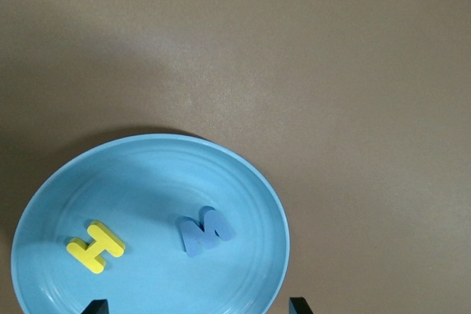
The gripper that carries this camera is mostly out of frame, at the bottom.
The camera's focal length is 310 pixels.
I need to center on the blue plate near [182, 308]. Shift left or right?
left
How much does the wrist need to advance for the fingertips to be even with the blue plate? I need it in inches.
3.6 in
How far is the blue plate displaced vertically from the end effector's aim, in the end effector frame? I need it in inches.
2.0 in down
